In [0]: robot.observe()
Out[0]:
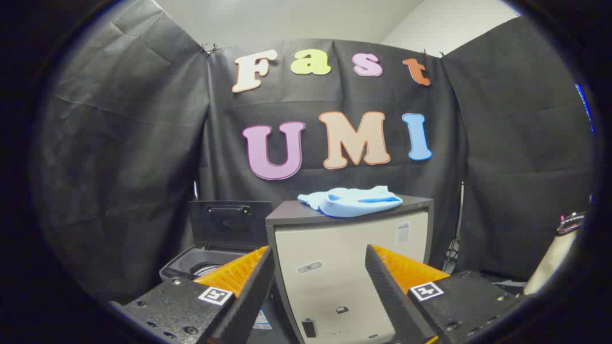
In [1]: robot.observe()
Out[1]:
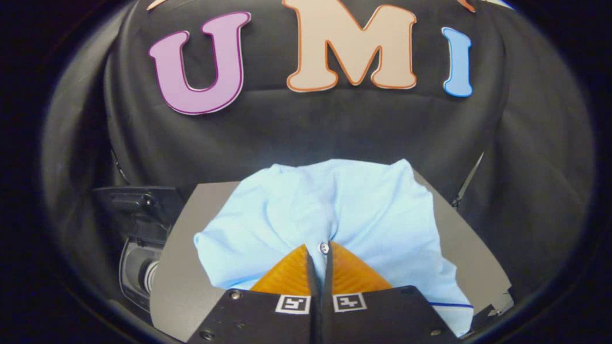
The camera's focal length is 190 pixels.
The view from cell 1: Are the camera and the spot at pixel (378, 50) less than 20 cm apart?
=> No.
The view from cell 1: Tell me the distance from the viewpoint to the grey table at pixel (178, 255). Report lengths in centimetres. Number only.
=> 16
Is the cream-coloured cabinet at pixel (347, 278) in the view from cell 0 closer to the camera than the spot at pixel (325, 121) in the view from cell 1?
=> Yes.
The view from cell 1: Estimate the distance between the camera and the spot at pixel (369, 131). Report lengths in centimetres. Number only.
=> 47
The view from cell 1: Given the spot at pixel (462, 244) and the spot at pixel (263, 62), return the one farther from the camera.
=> spot at pixel (263, 62)
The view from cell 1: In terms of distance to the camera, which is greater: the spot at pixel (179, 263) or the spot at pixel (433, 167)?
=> spot at pixel (433, 167)
